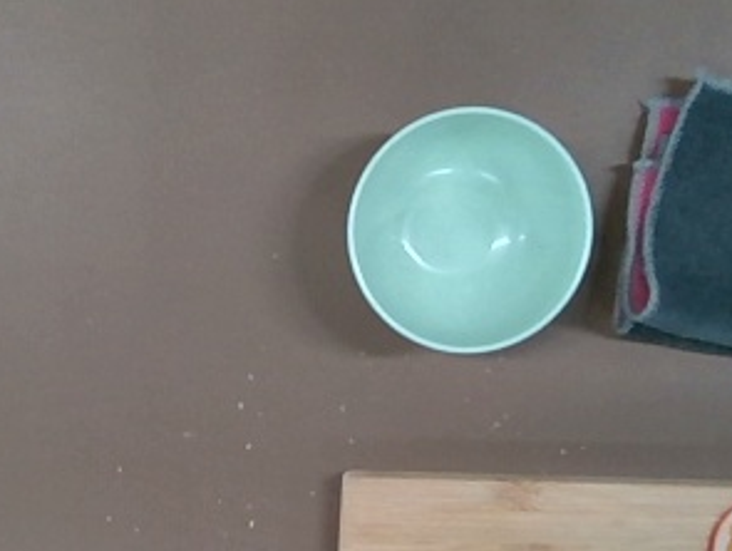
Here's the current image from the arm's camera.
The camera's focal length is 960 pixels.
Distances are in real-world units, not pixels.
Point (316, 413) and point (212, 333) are 7.3 centimeters apart.
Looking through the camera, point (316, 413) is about 53.4 centimeters away.
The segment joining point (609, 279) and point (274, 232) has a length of 18.5 centimeters.
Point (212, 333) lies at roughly 52.7 centimeters from the camera.
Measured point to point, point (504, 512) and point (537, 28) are 26.1 centimeters apart.
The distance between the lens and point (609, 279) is 54.6 centimeters.
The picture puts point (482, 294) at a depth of 51.7 centimeters.
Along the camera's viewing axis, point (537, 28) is 53.6 centimeters out.
